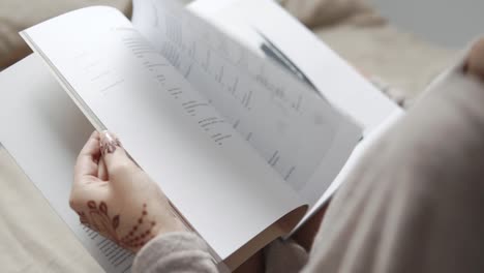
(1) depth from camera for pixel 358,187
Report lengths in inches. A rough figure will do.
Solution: 19 in, roughly.
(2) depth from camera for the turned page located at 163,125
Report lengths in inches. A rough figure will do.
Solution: 28 in, roughly.
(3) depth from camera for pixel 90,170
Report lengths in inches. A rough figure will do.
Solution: 27 in, roughly.
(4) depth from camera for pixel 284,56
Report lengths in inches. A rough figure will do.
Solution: 37 in, roughly.
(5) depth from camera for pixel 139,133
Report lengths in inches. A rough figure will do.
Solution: 28 in, roughly.
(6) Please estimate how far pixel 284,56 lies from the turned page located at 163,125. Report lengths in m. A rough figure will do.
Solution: Estimated: 0.26 m.
